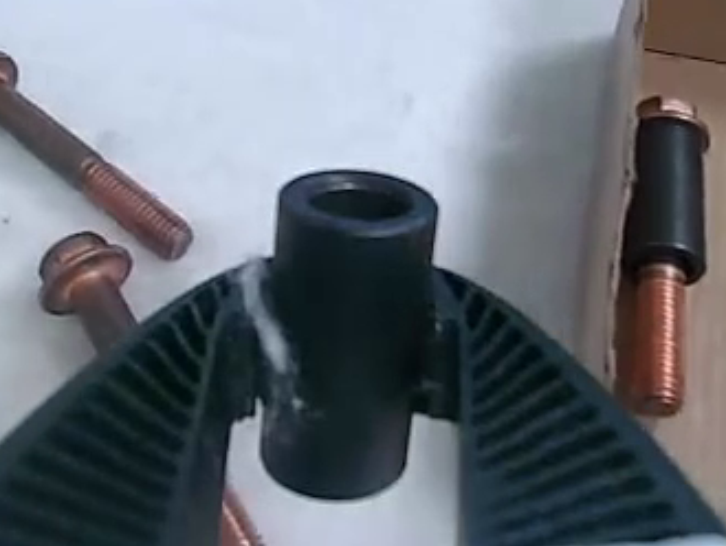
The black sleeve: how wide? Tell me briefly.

22 mm or so.

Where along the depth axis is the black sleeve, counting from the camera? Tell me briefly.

Somewhere near 115 mm.

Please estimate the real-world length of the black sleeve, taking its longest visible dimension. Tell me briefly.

Around 42 mm long.

